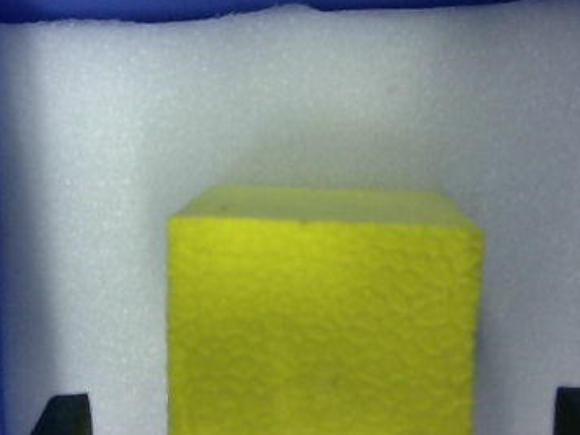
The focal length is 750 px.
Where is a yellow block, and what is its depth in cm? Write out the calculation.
Position in the image: (320, 357)
Edge pixels: (169, 370), (475, 372)
Apparent span = sqrt((475 - 169)^2 + (372 - 370)^2) = 306 px
Physical span: about 5.9 cm
Distance from the camera = focal length * physical span / apparent span = 750 * 5.9 / 306 = 14.5 cm
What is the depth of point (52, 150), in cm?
20.1
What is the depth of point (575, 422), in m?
0.130
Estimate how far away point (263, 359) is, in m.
0.147
